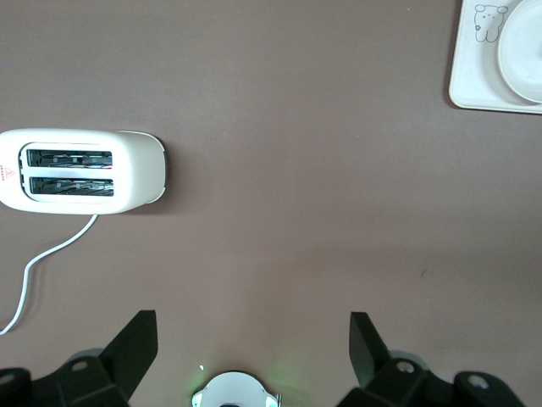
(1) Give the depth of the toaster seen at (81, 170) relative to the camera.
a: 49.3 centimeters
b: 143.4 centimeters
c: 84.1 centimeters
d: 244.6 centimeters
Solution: a
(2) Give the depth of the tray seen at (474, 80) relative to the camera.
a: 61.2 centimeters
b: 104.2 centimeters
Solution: a
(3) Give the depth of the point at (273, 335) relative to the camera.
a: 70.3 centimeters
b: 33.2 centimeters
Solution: a
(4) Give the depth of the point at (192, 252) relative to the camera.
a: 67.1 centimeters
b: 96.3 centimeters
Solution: a
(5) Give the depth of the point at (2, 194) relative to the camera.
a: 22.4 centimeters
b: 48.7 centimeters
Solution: b
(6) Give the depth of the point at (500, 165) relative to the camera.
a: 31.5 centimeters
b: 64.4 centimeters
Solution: b
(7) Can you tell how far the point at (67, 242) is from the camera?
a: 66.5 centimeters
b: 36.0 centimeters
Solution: a
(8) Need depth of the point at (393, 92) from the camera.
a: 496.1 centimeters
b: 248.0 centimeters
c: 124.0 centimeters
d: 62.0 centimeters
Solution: d
